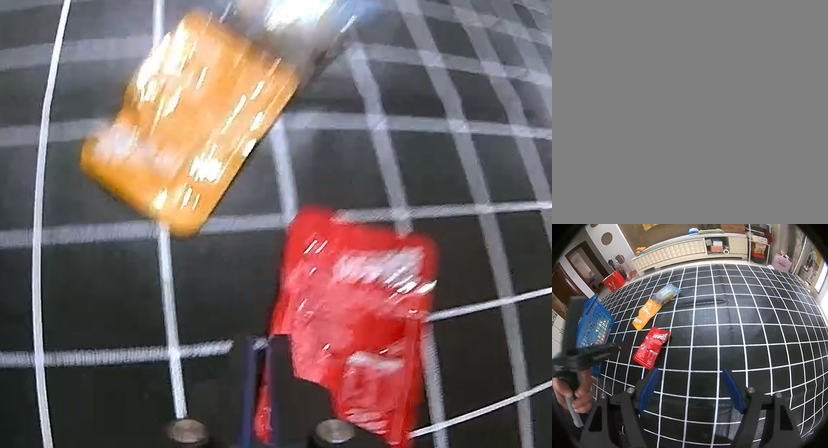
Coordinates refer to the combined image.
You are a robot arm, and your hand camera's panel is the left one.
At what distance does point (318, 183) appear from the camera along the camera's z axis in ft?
0.592

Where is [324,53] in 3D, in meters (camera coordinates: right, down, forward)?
(0.025, -0.086, 0.207)

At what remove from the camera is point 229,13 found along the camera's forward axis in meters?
0.194

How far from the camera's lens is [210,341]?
14.9 cm

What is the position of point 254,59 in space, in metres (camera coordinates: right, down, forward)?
(-0.009, -0.075, 0.189)

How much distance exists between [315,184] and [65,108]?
11.3 centimetres

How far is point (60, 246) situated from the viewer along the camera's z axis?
14.8 cm

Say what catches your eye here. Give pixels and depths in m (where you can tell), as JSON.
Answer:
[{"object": "red packet", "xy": [357, 316], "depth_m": 0.156}, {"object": "orange packet", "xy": [188, 125], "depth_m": 0.171}, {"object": "clear-blue packet", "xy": [294, 4]}]

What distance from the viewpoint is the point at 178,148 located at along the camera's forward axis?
16.8 cm

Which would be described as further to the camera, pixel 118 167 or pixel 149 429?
pixel 118 167

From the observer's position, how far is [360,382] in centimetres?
14.8

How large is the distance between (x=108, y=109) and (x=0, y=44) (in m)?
0.078

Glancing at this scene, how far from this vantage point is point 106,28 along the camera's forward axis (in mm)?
187

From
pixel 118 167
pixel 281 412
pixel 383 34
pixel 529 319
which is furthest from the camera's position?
pixel 383 34

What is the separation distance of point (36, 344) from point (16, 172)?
0.070m

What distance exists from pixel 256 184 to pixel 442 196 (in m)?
0.087

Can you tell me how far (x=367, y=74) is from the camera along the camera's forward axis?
210mm

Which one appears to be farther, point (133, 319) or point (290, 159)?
point (290, 159)
